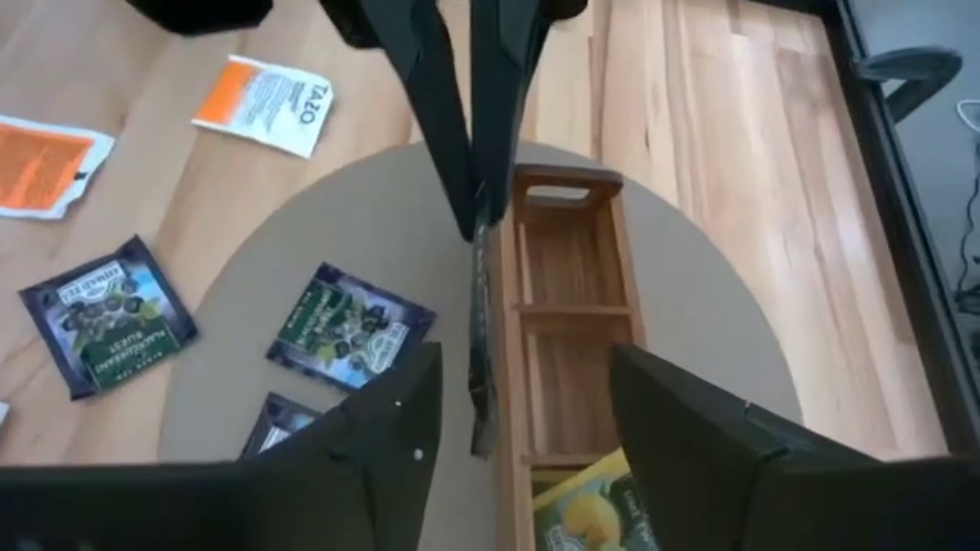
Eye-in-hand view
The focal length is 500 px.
- To sit in the horizontal centre of the image, should the dark Blackcurrant Burst tea packet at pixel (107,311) move right or left?
- Right.
- Taking the wooden tray at pixel (548,215) as reference, does the dark Blackcurrant Burst tea packet lie to the right or left of it in the picture?
- Left.
- Should the dark Blackcurrant Burst tea packet go down or up in the frame in order to reach the wooden tray at pixel (548,215)?
- Up.
